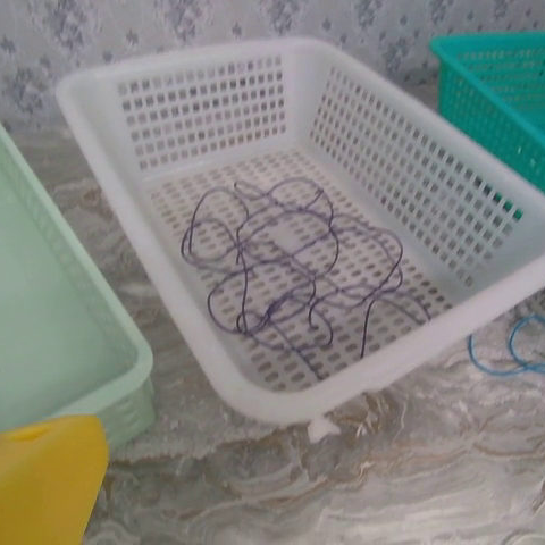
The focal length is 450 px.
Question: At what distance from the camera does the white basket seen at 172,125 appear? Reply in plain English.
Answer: The white basket seen at 172,125 sits about 0.420 m away.

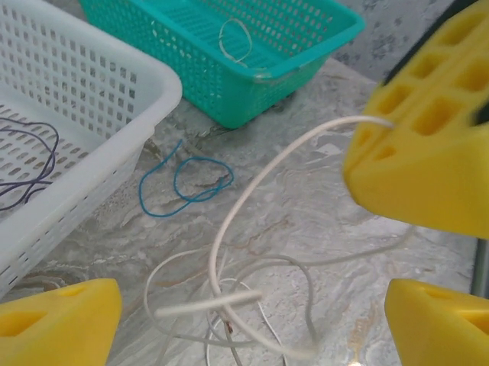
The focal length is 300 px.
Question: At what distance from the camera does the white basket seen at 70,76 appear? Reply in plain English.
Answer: The white basket sits about 0.269 m away.

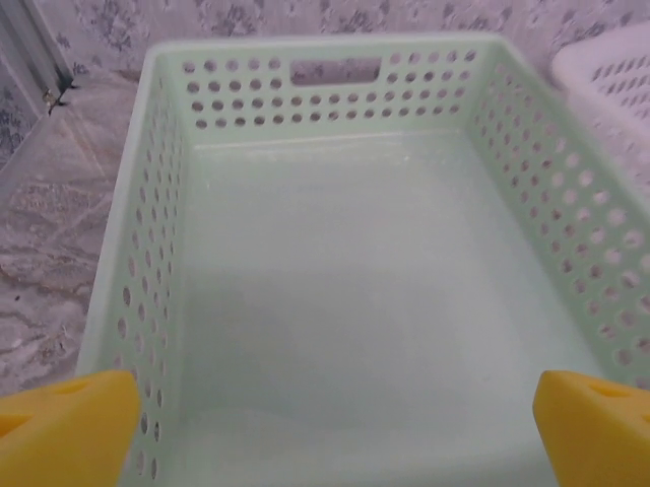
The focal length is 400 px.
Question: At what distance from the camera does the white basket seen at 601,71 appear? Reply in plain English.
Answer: The white basket seen at 601,71 sits about 0.254 m away.

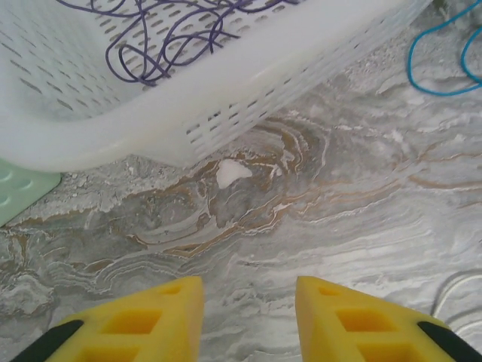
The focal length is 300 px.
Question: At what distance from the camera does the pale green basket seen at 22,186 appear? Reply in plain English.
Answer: The pale green basket seen at 22,186 sits about 0.166 m away.

